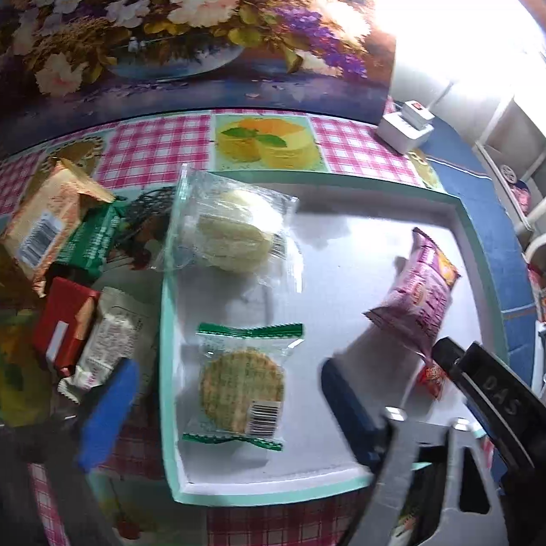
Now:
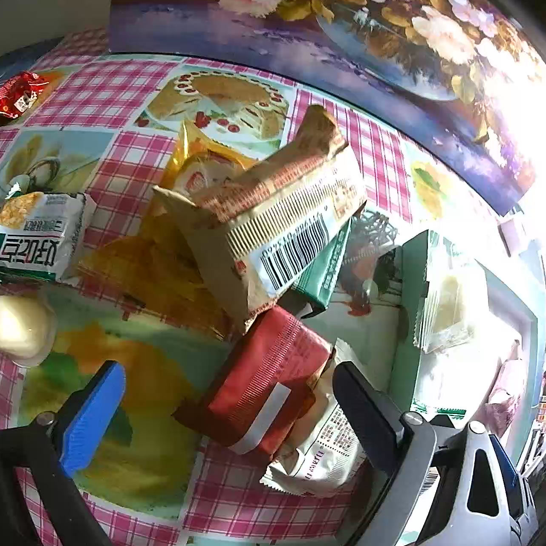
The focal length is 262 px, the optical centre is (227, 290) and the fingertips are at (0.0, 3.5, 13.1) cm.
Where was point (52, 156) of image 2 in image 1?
out of view
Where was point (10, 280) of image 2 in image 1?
out of view
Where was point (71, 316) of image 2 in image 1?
out of view
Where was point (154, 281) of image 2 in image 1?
[9, 287]
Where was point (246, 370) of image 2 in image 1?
[45, 320]
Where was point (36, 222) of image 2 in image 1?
out of view
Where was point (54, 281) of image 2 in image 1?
out of view
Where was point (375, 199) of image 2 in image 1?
[162, 179]
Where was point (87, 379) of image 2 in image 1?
[3, 354]
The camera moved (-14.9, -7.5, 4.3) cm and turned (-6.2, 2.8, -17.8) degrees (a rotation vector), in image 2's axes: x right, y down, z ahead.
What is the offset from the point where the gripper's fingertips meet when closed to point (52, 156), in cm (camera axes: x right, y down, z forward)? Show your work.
In image 1: out of view, so can't triangulate
Depth ≈ 15.2 cm
Right of the camera ≈ -13.8 cm
Down from the camera ≈ -10.6 cm
From the fingertips = (right, down, depth) − fingertips = (-13.8, -10.6, 15.2) − (0.0, 3.5, 13.1) = (-13.8, -14.1, 2.1) cm
Between the fingers? no
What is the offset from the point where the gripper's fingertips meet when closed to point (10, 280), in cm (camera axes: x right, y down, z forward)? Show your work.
In image 1: out of view, so can't triangulate
Depth ≈ 11.7 cm
Right of the camera ≈ -13.0 cm
Down from the camera ≈ -0.6 cm
From the fingertips = (right, down, depth) − fingertips = (-13.0, -0.6, 11.7) − (0.0, 3.5, 13.1) = (-13.0, -4.1, -1.4) cm
Between the fingers? no
